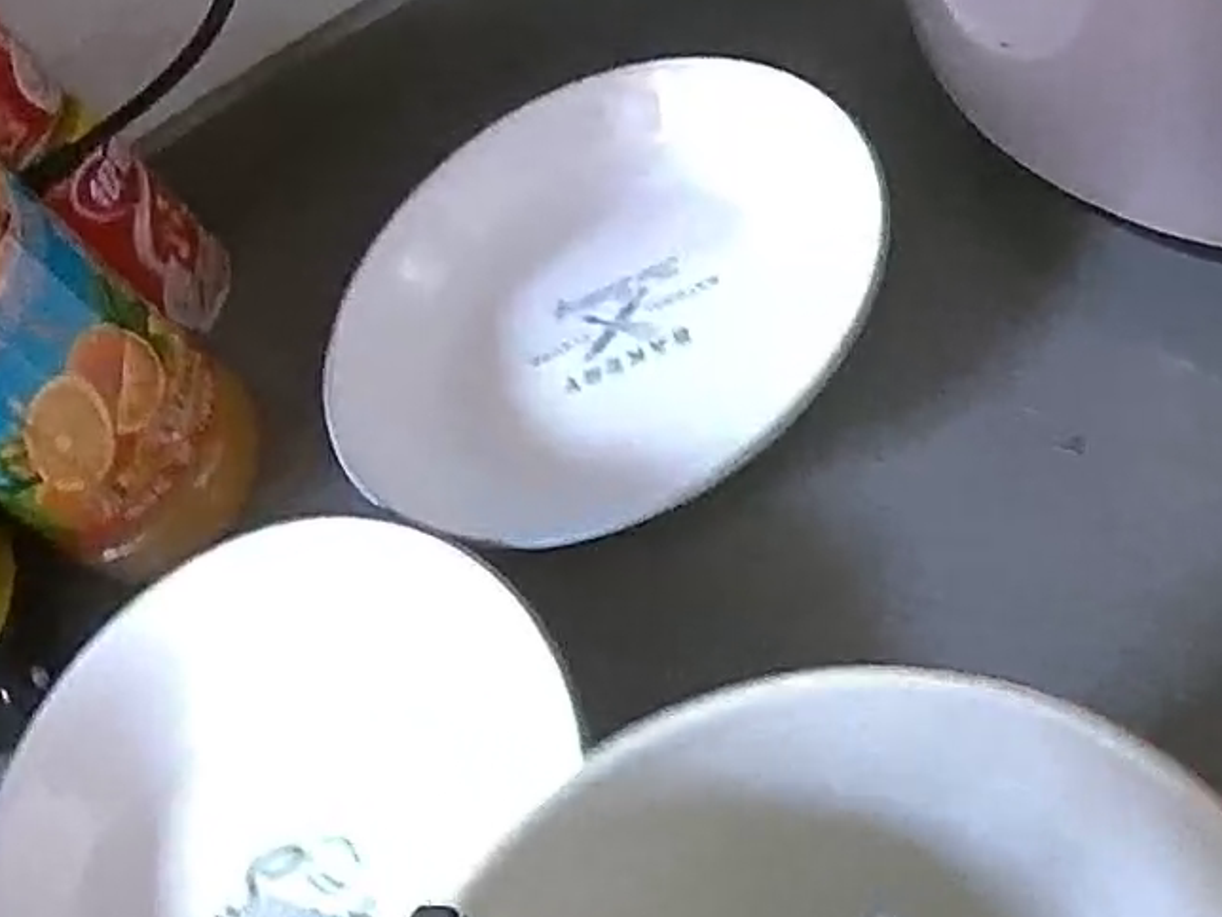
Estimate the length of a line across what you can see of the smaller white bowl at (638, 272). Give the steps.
Physical size ≈ 17.4 cm
Edges: (359, 487), (849, 119)
Size in pixels = sqrt((849 - 359)^2 + (487 - 119)^2) = 613 px
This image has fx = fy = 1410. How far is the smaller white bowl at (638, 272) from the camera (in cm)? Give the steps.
Distance = focal length * physical size / size in pixels = 1410 * 17.4 / 613 = 40.0 cm
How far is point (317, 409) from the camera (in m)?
0.461
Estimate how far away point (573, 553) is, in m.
0.388
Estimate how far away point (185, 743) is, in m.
0.398
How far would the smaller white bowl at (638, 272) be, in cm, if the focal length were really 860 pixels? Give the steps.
Distance = focal length * physical size / size in pixels = 860 * 17.4 / 613 = 24.4 cm
